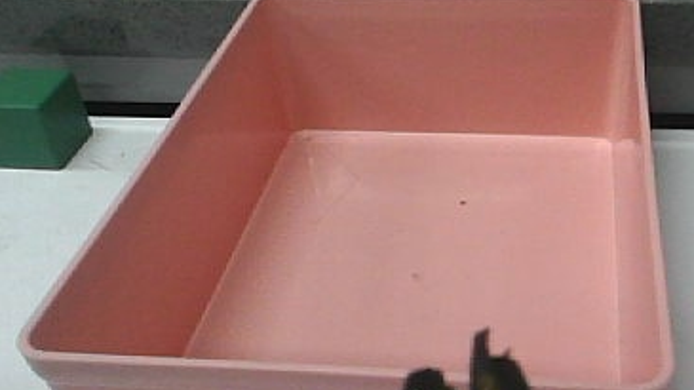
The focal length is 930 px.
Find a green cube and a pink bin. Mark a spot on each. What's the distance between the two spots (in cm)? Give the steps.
Green cube: at (29, 113), depth ≈ 60.7 cm
Pink bin: at (388, 175), depth ≈ 60.2 cm
Difference across the image ≈ 23.5 cm
Depth difference = 60.7 − 60.2 = 0.5 cm
Distance = √(difference across the image² + depth difference²) = √(23.5² + 0.5²) = 23.5 cm
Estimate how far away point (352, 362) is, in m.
0.474
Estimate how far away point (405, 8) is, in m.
0.589
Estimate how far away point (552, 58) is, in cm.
59.7
